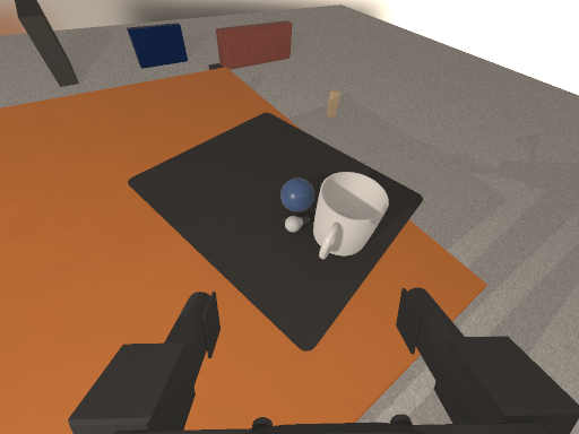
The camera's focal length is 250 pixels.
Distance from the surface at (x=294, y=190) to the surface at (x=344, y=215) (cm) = 10.3
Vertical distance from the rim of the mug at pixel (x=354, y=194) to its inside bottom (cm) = 8.7
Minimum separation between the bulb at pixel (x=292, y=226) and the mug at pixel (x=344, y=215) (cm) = 0.7
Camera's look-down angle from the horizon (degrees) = 51
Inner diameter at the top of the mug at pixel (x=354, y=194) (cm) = 8.9
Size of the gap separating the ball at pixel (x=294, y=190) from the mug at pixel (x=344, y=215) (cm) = 1.5
